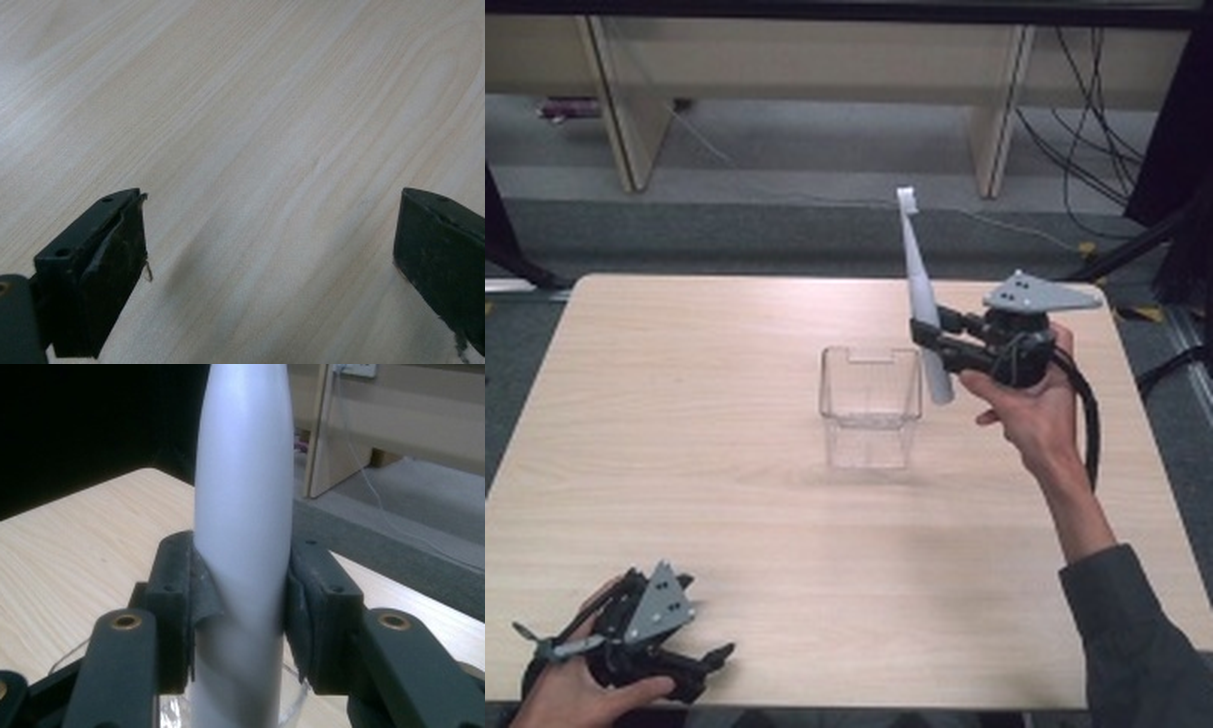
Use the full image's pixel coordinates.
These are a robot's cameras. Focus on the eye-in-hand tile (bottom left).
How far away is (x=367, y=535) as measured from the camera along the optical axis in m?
1.77

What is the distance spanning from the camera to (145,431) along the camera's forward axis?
0.78 m

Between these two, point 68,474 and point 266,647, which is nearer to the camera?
point 266,647

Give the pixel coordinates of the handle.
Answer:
(243, 502)

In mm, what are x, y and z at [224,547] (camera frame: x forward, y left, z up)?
(85, 4, 0)

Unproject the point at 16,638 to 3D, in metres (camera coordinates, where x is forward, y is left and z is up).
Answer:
(0.334, 0.215, -0.088)

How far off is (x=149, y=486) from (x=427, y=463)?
2.26 metres

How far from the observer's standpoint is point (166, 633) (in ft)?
0.23

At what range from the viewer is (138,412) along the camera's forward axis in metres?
0.75

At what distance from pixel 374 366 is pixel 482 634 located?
1.44 meters

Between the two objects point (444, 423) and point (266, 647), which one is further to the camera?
point (444, 423)

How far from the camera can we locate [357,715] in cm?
7.1

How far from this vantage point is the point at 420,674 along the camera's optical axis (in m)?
0.06

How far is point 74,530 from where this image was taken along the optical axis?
0.48 meters

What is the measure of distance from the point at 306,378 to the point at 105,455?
128.5cm

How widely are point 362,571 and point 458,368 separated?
1.30 meters

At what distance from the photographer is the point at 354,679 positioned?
0.239ft

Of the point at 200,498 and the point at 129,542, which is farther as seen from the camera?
the point at 129,542
